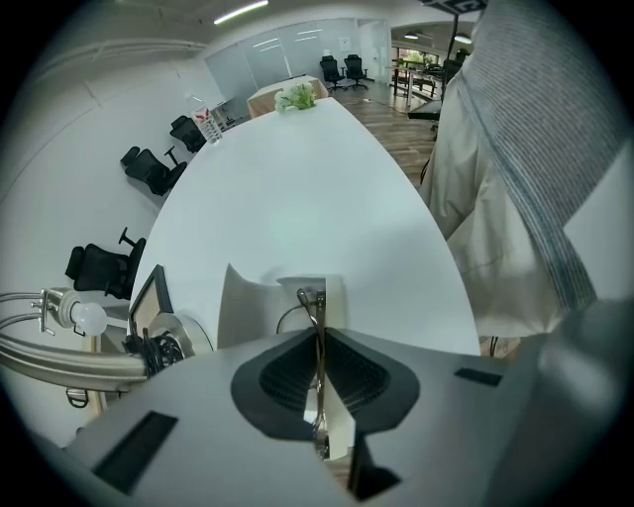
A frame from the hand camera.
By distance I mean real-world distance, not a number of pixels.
**How much is the distance from the spot at (x=203, y=295) to the spot at (x=284, y=268)? Reply in plain English.**
Roughly 124 millimetres.

**What's the camera depth reading for the spot at (x=387, y=222)? Reply in plain English.**
Roughly 162 millimetres.

**How far back from the lens is the spot at (x=203, y=295)? Reply in plain English.**
168 millimetres or so.

**Where along the depth axis is the spot at (x=284, y=268), counting from the camera? Reply in plain English.**
Around 163 millimetres.

**depth of the spot at (x=302, y=184)
Reply in plain English.**
That's 216 millimetres.

**distance the spot at (x=387, y=222) and the spot at (x=444, y=258)
Reply in plain English.**
~74 millimetres

